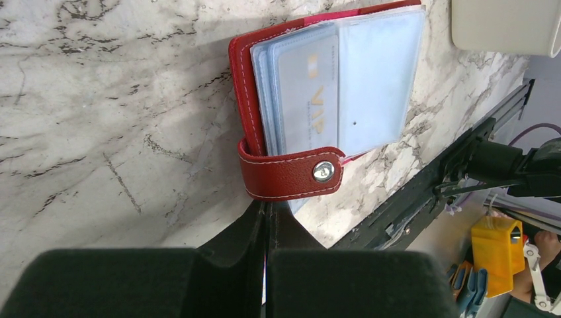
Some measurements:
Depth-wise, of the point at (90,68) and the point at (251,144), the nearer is the point at (90,68).
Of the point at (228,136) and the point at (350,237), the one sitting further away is the point at (350,237).
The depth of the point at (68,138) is 100 millimeters.
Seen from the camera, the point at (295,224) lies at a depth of 99 millimeters.
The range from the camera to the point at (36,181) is 98 millimeters.
